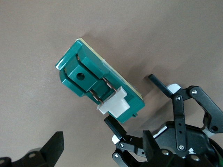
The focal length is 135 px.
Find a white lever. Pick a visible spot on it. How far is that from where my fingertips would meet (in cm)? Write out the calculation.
Where the fingertips would meet: at (103, 133), depth ~ 16.4 cm
White lever: at (115, 104), depth ~ 15.5 cm
Forward = object depth - fingertip depth = 15.5 - 16.4 = -0.9 cm
Right of the fingertips ~ 1.4 cm
Down from the fingertips ~ -3.6 cm
Distance = sqrt(forward**2 + right**2 + down**2) = sqrt((-0.9)**2 + 1.4**2 + (-3.6)**2) = 4.0 cm
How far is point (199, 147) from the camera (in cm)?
15.1
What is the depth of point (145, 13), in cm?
15.9
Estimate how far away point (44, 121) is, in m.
0.22
